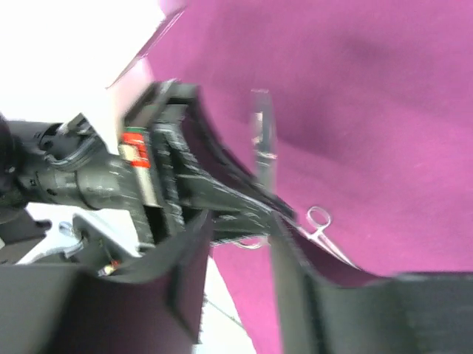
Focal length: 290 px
the scissors seen at (318, 236) horizontal side vs hand: right
forward gap from the gripper tips along the tool axis to the scissors seen at (318, 236): 7.3 centimeters
